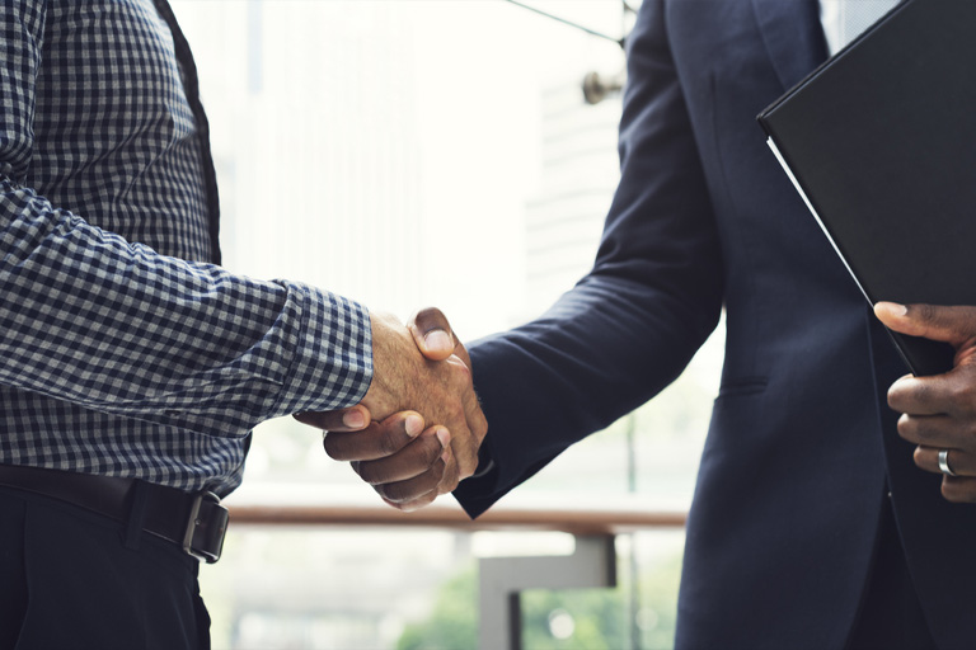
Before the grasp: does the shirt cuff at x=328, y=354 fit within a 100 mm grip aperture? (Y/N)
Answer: Y
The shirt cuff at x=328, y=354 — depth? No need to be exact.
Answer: Maybe 109 cm.
